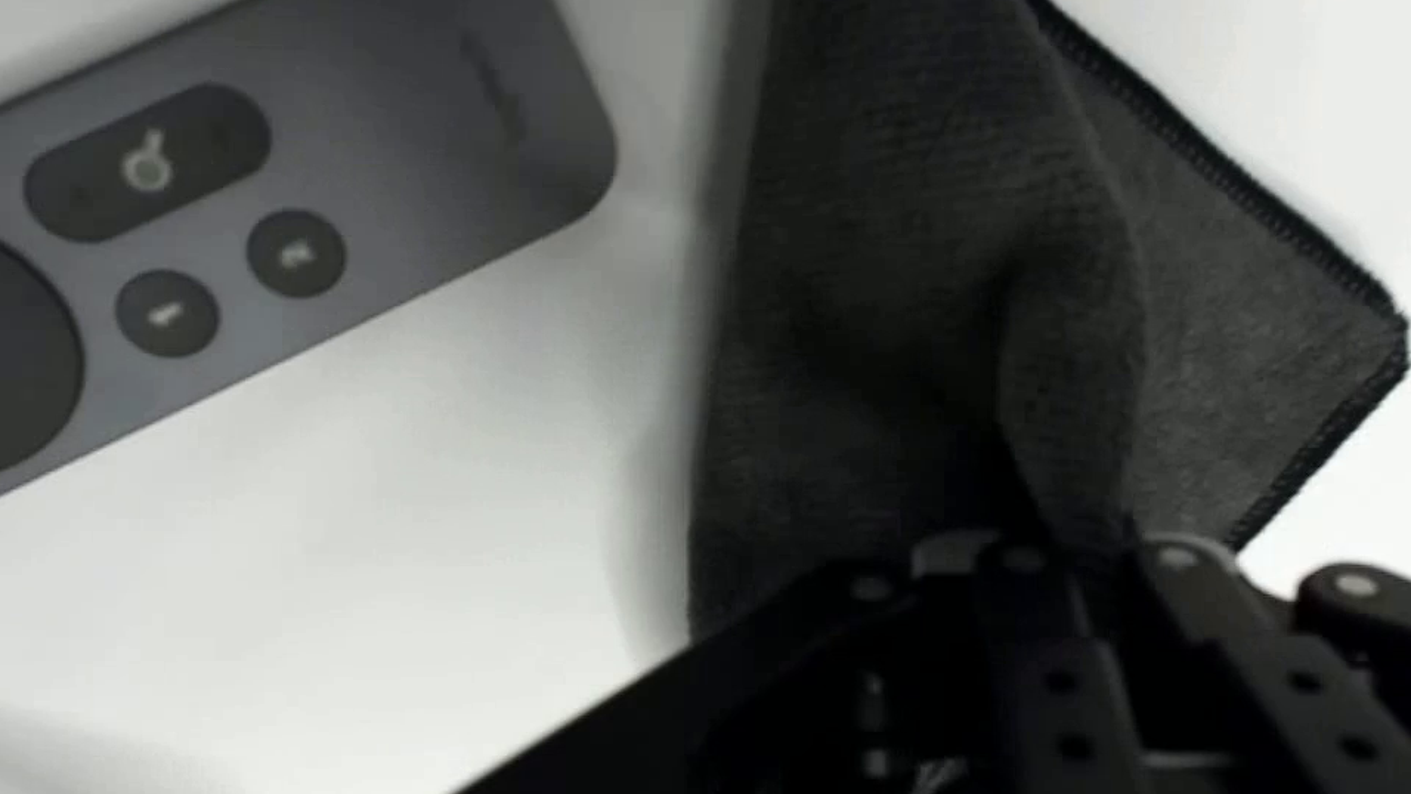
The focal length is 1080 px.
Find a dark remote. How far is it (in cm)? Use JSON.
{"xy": [325, 153], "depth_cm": 16.0}
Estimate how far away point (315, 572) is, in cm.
18.8
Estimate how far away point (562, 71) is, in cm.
16.6
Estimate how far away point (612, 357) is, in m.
0.19
